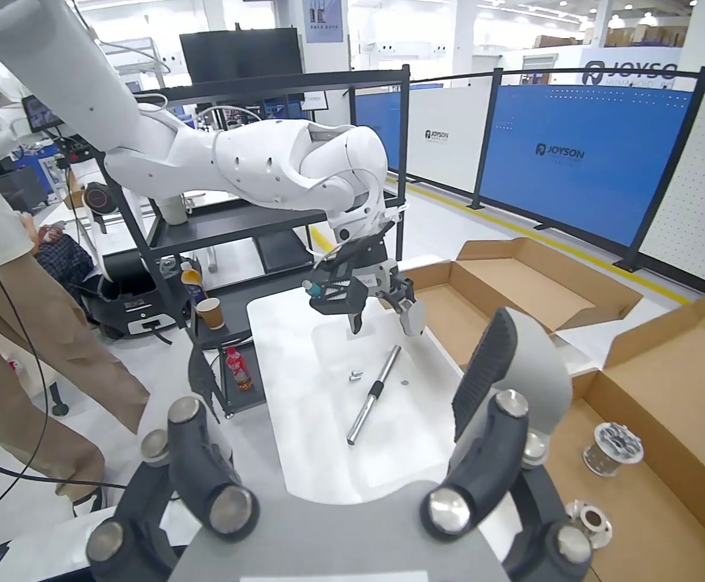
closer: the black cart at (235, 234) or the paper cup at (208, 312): the black cart
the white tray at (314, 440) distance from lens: 43 cm
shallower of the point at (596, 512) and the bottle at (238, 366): the point at (596, 512)
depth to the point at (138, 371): 147 cm
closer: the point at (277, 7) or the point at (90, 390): the point at (90, 390)
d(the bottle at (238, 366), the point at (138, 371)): 72 cm
